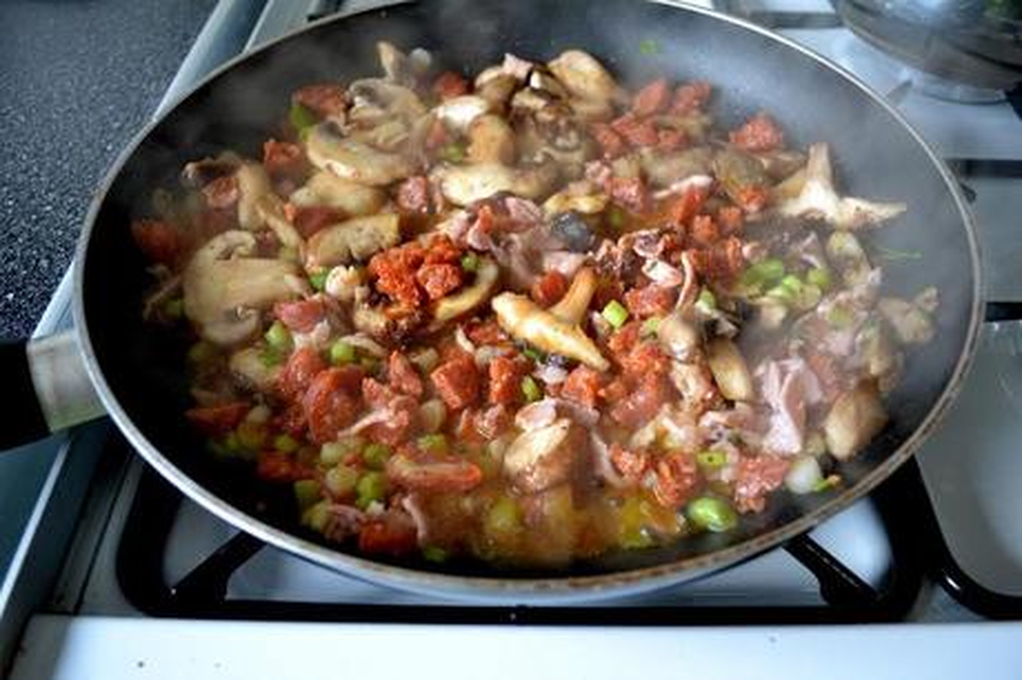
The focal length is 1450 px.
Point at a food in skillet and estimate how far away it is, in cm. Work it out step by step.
Position in the image: (527, 312)
Edges: (161, 285), (927, 338)
Span in the image = √((927 − 161)² + (338 − 285)²) = 768 px
Physical span ≈ 24.1 cm
Depth = focal length × physical span ÷ span in the image = 1450 × 24.1 ÷ 768 = 45.5 cm
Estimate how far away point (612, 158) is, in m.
0.513
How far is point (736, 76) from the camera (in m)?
0.527
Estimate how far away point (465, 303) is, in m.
0.454
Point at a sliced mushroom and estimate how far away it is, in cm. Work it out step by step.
Position in the image: (834, 203)
Edges: (803, 185), (889, 218)
Span in the image = √((889 − 803)² + (218 − 185)²) = 92 px
Physical span ≈ 3.1 cm
Depth = focal length × physical span ÷ span in the image = 1450 × 3.1 ÷ 92 = 48.9 cm
